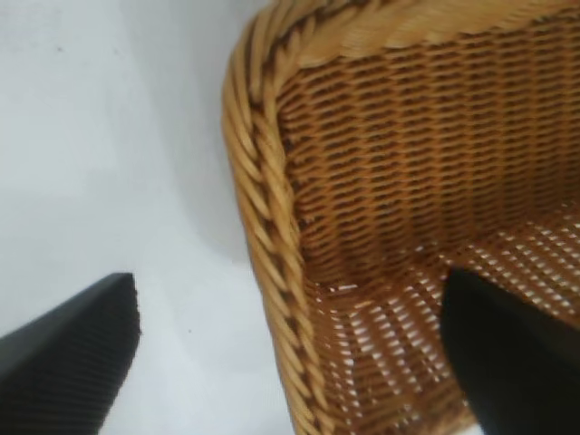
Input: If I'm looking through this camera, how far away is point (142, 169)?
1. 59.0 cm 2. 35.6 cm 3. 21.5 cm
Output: 3
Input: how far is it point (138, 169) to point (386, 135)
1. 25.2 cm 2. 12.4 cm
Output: 2
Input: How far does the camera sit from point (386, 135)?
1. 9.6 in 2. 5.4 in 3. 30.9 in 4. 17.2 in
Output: 1
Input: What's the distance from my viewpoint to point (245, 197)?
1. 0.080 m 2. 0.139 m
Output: 2
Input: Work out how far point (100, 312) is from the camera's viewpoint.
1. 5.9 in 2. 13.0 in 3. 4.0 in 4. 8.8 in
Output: 3
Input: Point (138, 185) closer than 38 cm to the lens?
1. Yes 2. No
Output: 1
